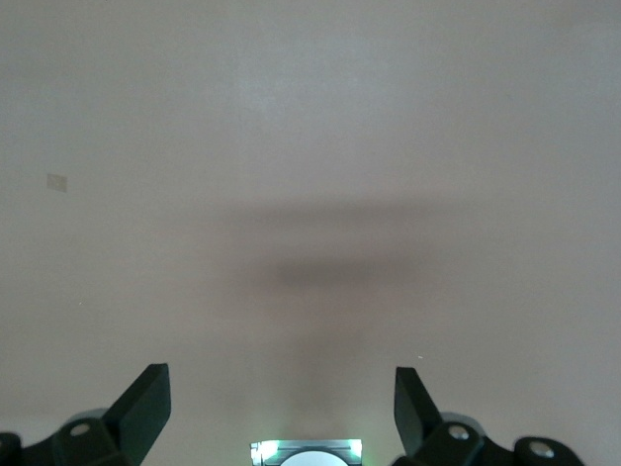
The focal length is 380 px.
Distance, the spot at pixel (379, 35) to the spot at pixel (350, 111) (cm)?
10.4 centimetres
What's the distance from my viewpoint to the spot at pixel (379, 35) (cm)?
50.7 centimetres
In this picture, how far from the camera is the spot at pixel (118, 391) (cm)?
65.0 centimetres
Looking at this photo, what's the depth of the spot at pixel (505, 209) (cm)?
56.4 centimetres
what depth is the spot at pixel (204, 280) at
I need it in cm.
59.8 centimetres
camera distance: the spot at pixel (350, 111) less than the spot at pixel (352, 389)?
yes
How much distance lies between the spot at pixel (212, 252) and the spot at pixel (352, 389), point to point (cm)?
32.7 centimetres
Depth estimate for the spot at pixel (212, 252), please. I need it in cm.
58.6 centimetres
